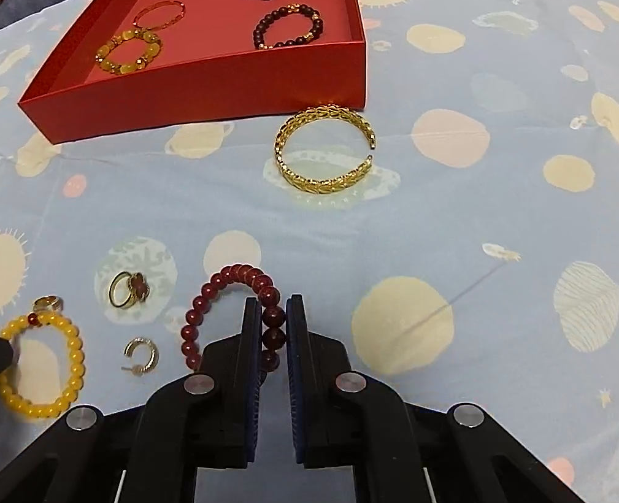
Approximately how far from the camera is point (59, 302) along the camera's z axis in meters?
0.182

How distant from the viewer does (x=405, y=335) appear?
16.1 cm

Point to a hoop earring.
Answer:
(144, 354)

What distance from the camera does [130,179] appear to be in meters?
0.215

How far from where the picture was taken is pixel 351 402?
2.84 inches

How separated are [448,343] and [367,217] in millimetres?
73

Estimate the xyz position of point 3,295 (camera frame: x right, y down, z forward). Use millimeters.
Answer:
(-195, 34, 186)

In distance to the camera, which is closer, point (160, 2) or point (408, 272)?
point (408, 272)

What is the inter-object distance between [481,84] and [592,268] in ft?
0.467

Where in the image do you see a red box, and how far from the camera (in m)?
(211,99), 0.210 m

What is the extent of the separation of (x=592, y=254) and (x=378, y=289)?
12.4 cm

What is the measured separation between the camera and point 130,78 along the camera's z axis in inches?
7.46

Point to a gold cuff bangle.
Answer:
(322, 185)

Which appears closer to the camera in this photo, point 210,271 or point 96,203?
point 210,271

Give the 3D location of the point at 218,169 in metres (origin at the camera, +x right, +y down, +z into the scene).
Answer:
(-0.052, -0.047, 0.211)

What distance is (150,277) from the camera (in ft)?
0.608

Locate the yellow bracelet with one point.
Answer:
(76,357)

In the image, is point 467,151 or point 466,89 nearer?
point 467,151

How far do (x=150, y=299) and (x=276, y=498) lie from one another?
0.114 metres

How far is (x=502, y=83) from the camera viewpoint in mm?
224

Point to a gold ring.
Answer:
(139, 286)

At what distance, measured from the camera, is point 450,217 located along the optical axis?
0.604ft

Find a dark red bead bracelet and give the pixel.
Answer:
(211, 289)
